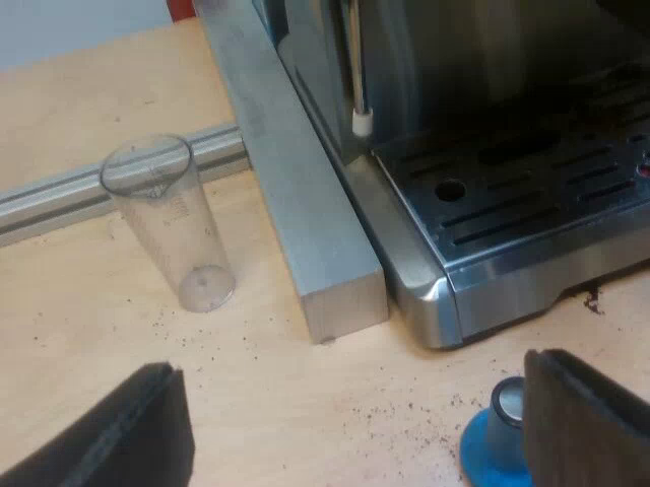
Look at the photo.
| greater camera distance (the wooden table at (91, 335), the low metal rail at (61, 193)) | the low metal rail |
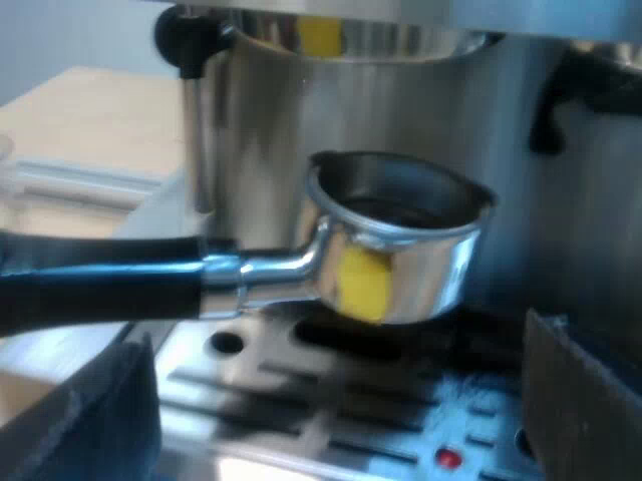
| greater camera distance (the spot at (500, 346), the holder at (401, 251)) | the spot at (500, 346) |
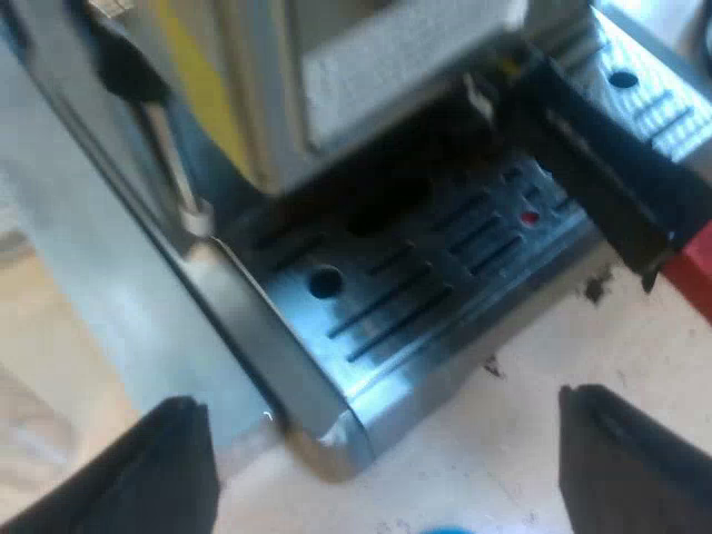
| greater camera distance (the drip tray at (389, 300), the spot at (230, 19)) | the drip tray at (389, 300) |
